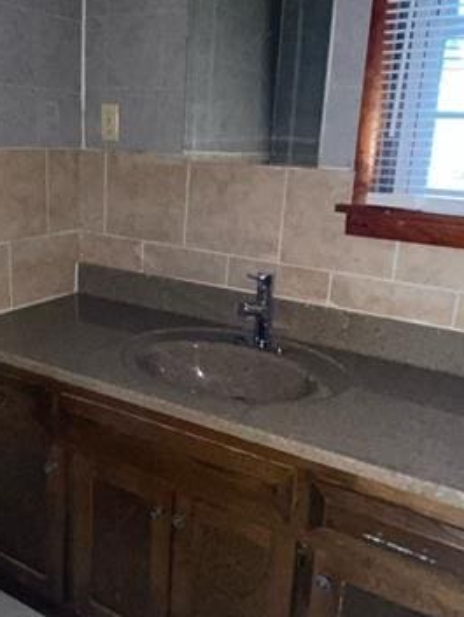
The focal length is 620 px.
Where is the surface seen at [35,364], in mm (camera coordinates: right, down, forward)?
(-480, 135, 1465)

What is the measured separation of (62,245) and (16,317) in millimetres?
305

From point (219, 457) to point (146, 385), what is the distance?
0.23 metres

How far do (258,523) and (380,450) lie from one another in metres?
0.32

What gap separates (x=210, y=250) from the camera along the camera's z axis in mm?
1822

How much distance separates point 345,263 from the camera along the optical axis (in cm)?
165

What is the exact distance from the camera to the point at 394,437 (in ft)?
4.01

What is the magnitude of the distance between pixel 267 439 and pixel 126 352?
52 centimetres

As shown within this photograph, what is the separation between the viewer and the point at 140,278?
195 cm

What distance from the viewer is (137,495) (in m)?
1.45

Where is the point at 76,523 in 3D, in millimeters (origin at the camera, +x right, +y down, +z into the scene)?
(-405, 552, 1569)

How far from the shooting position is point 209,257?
1830 millimetres

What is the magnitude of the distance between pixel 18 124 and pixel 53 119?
0.14m

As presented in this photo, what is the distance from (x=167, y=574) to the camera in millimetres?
1457

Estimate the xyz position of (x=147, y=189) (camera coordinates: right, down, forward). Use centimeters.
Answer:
(-26, -37, 187)

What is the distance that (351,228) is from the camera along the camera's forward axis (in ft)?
5.30

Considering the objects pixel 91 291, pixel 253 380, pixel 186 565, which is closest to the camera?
pixel 186 565

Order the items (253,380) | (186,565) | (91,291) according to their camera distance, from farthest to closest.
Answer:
1. (91,291)
2. (253,380)
3. (186,565)

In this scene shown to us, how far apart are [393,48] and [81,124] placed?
97cm

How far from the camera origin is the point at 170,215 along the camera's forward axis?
6.10 feet

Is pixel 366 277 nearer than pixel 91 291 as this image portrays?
Yes

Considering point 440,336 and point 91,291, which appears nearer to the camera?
point 440,336

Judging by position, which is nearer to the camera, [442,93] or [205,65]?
[442,93]
